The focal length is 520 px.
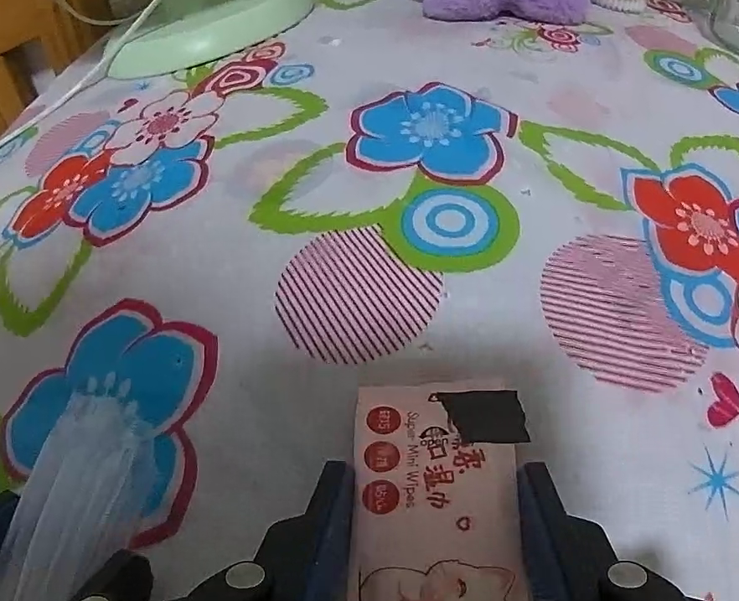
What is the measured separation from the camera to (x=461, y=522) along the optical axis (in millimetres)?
105

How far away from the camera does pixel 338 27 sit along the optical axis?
0.32 m

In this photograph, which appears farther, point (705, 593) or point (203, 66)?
point (203, 66)

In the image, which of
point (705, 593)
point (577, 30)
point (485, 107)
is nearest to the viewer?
point (705, 593)

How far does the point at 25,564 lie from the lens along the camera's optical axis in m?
0.09

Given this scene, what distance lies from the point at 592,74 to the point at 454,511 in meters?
0.26

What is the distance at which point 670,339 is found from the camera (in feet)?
0.46

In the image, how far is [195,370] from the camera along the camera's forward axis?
15.2 cm

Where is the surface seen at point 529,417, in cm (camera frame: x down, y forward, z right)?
(3.1, 13.1, 4.3)

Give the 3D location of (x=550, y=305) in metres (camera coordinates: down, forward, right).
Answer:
(0.001, 0.153, 0.056)

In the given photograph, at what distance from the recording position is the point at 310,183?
8.04 inches

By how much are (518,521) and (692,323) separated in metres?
0.09

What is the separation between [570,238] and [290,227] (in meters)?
0.10

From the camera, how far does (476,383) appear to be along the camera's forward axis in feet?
0.44

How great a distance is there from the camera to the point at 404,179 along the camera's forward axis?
20.0 centimetres

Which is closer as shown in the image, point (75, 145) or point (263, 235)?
point (263, 235)

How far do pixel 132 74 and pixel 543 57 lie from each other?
0.27 metres

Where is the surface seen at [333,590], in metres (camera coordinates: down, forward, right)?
(0.054, 0.087, -0.008)

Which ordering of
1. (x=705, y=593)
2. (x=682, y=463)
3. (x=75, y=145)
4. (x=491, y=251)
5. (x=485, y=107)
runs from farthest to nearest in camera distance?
1. (x=75, y=145)
2. (x=485, y=107)
3. (x=491, y=251)
4. (x=682, y=463)
5. (x=705, y=593)

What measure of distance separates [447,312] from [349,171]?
82 mm

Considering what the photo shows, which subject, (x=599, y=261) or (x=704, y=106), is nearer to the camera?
(x=599, y=261)

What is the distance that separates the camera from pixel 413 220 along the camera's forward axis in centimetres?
18.4
